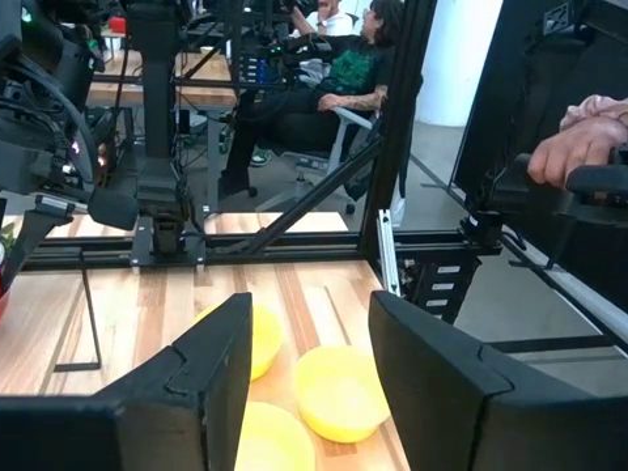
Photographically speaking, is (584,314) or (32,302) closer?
(32,302)

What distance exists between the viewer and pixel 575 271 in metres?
2.431

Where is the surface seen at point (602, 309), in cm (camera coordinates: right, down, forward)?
(142.6, 36.8, 222.0)

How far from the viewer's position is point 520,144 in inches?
27.34

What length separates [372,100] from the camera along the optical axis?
2.004 meters

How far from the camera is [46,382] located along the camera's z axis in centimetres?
32.7

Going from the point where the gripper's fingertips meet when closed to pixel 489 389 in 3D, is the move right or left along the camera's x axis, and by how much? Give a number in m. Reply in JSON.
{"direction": "right", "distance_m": 0.025}

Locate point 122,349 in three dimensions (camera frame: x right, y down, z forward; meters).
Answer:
(-0.257, 0.153, 0.542)

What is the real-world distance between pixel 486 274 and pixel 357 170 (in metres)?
1.942

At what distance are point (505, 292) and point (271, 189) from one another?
1.474m

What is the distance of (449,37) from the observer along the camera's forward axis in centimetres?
366.2

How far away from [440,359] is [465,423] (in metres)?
0.010

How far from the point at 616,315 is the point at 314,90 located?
184.0cm

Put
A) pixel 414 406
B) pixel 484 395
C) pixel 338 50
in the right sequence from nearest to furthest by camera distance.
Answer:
1. pixel 484 395
2. pixel 414 406
3. pixel 338 50

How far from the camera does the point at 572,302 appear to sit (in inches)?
88.27

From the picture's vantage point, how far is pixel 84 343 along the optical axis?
54.1 centimetres

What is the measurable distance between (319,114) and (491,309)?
1264 mm

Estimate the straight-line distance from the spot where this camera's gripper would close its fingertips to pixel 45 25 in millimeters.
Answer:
311

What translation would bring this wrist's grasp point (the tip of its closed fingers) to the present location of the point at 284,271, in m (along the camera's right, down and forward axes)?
(-0.054, 0.043, 0.636)

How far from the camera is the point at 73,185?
1.054 ft

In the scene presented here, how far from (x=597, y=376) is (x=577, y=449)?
7.194 feet

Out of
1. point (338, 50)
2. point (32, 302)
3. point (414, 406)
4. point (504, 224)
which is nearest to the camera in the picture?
point (414, 406)

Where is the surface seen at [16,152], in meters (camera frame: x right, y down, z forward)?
(-0.213, -0.060, 0.284)

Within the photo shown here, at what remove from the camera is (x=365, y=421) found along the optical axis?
0.485 metres

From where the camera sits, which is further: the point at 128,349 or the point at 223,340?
the point at 128,349

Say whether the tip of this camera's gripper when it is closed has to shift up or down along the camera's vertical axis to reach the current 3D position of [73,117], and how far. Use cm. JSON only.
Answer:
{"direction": "up", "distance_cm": 11.3}

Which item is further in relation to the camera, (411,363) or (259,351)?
(259,351)
